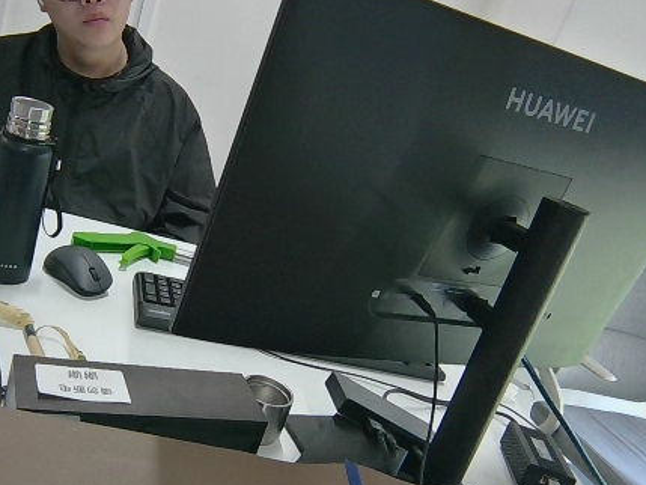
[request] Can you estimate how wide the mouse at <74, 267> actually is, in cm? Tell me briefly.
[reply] The mouse at <74, 267> is roughly 5.9 cm across.
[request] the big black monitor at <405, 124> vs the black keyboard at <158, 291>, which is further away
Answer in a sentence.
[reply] Between the black keyboard at <158, 291> and the big black monitor at <405, 124>, the one that lies farther from the camera is the black keyboard.
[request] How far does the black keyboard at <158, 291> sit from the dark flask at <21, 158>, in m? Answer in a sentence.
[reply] The distance of the dark flask at <21, 158> from the black keyboard at <158, 291> is about 0.251 m.
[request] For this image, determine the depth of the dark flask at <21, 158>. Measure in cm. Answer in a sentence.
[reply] The camera is separated from the dark flask at <21, 158> by 81.5 cm.
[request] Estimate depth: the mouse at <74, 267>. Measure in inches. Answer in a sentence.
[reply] Measured from the camera, the mouse at <74, 267> is 36.2 in away.
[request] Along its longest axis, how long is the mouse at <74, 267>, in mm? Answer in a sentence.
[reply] Measured end to end, the mouse at <74, 267> is approximately 90 mm.
